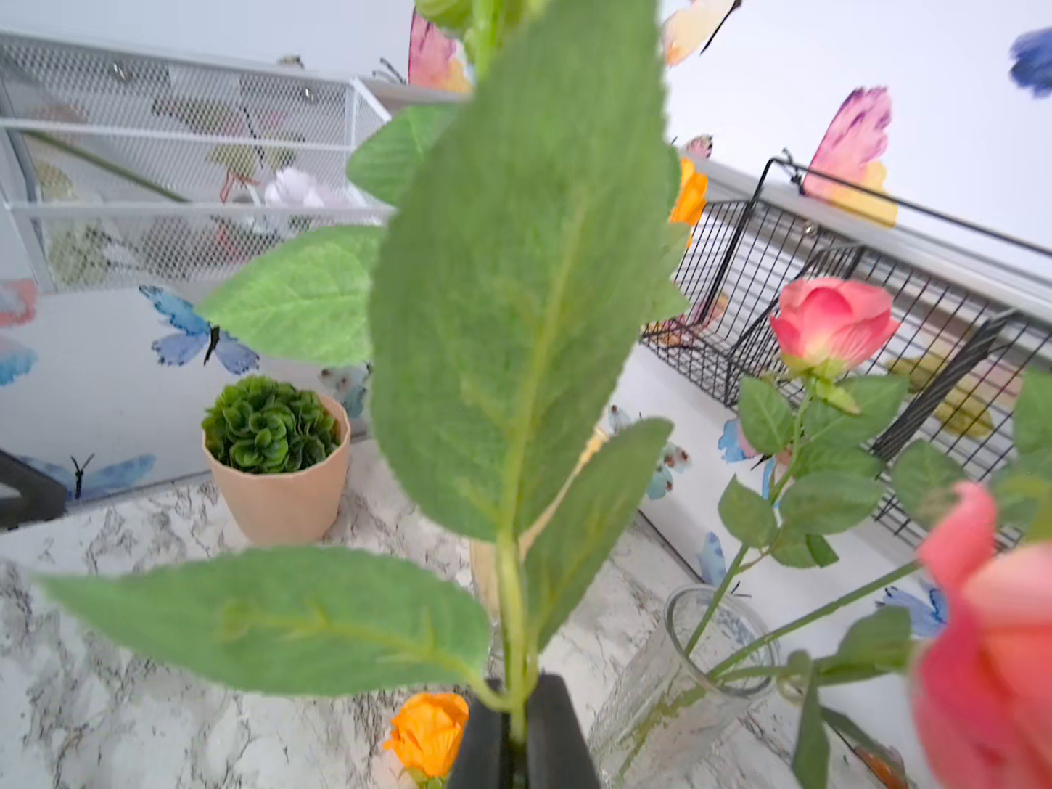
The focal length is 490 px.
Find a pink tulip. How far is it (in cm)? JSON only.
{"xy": [834, 324], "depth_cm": 30.0}
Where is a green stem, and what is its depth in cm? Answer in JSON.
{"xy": [723, 666], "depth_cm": 32.0}
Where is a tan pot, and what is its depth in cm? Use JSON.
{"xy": [283, 509], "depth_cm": 45.6}
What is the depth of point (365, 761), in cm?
40.2
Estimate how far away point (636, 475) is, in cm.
8.4
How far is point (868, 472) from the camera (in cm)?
29.6
